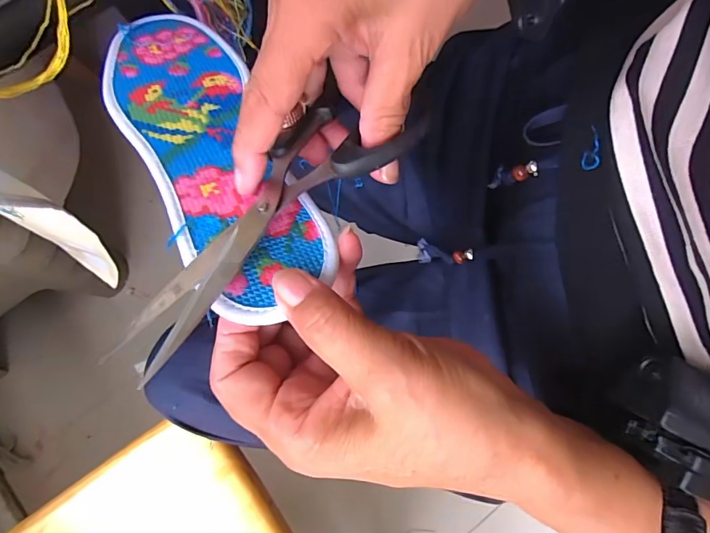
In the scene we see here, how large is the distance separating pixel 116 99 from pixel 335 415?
205mm

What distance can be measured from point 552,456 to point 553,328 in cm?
11.4

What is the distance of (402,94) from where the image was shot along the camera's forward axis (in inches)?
7.08

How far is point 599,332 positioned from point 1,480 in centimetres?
102.2

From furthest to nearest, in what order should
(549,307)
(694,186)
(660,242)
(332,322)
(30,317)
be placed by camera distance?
(30,317)
(549,307)
(660,242)
(694,186)
(332,322)

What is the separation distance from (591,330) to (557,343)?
23 millimetres

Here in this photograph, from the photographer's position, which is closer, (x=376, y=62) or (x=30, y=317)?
(x=376, y=62)

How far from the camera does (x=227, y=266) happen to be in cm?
16.6

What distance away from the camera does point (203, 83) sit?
25.5 centimetres

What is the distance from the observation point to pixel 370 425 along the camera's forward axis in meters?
0.15

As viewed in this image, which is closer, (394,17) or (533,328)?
(394,17)

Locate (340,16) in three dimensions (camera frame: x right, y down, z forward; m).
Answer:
(-0.005, -0.089, 0.156)

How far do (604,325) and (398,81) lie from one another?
0.16 metres

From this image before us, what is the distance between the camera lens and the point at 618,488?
0.553 ft

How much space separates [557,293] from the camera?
0.25 m

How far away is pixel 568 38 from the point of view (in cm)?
26.8

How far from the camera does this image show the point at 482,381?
0.499 feet

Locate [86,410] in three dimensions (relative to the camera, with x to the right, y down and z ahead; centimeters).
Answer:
(-51.2, 27.4, 83.9)

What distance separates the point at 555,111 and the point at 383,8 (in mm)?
146

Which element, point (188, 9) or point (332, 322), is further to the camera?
point (188, 9)

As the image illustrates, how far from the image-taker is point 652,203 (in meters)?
0.21

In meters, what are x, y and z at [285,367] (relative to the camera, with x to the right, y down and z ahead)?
(-0.029, 0.042, 0.185)

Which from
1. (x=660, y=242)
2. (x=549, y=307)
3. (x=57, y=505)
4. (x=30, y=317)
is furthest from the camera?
(x=30, y=317)
